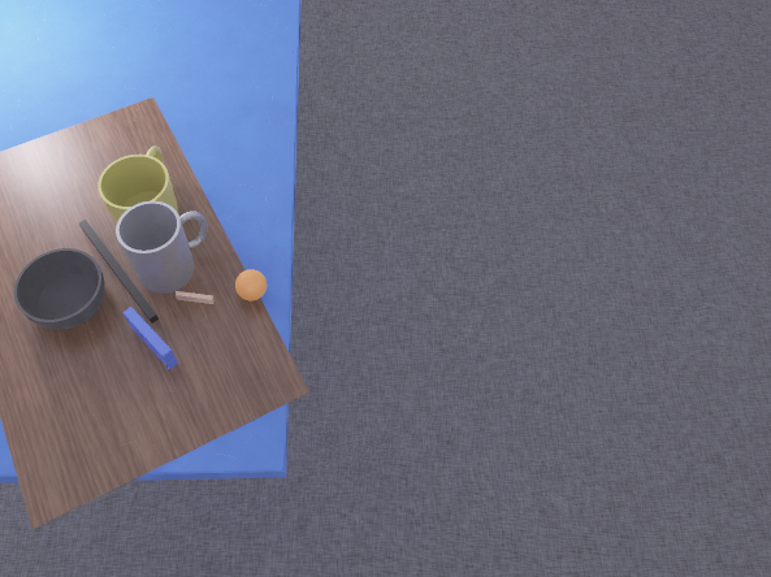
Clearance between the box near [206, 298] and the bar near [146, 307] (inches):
1.4 in
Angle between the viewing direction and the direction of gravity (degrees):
30 deg
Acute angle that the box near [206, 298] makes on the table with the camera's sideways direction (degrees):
7 deg
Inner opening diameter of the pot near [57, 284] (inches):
4.2 in
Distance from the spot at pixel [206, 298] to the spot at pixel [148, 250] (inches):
4.7 in
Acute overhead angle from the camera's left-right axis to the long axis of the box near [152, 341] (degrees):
45 deg
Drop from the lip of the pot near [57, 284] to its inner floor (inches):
1.6 in
